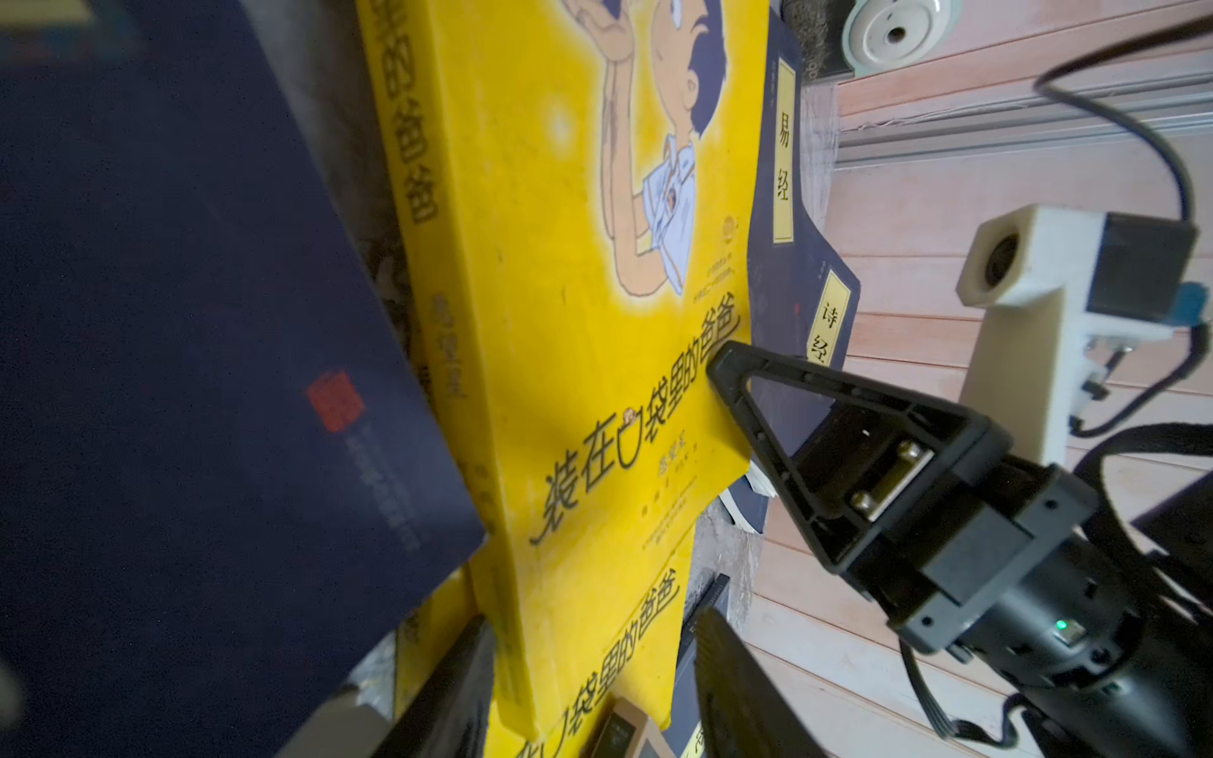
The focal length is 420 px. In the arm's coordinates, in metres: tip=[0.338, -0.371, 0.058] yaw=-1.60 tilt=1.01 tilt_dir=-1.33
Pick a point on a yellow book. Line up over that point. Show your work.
Yellow book: at (570, 119)
Going straight down, the gripper lands at: (558, 608)
Offset right in the picture ≈ 0.003 m
Offset up in the picture ≈ 0.097 m
Picture right, in the arm's axes = (cos(yaw), sin(yaw)) = (cos(-1.60), sin(-1.60)) = (-0.029, -1.000)
Picture up, in the arm's axes = (-sin(yaw), cos(yaw)) = (1.000, -0.029)
Move = offset right × picture right + offset up × picture up = 0.003 × (-0.029, -1.000) + 0.097 × (1.000, -0.029) = (0.097, -0.006) m
Goal = tip + move = (0.338, -0.371) + (0.097, -0.006) = (0.435, -0.377) m
Distance to move = √(0.097² + (-0.006)²) = 0.097 m
Lined up before the move (within 0.02 m)? 0.097 ≥ 0.02, so no
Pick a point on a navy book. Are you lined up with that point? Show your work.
Navy book: at (237, 511)
Going straight down, the gripper lands at: (558, 608)
Offset right in the picture ≈ -0.051 m
Offset up in the picture ≈ 0.047 m
Picture right, in the arm's axes = (cos(yaw), sin(yaw)) = (cos(-1.60), sin(-1.60)) = (-0.029, -1.000)
Picture up, in the arm's axes = (-sin(yaw), cos(yaw)) = (1.000, -0.029)
Move = offset right × picture right + offset up × picture up = -0.051 × (-0.029, -1.000) + 0.047 × (1.000, -0.029) = (0.048, 0.050) m
Goal = tip + move = (0.338, -0.371) + (0.048, 0.050) = (0.386, -0.321) m
Distance to move = √(0.048² + 0.050²) = 0.069 m
Lined up (within 0.02 m)? 0.069 ≥ 0.02, so no
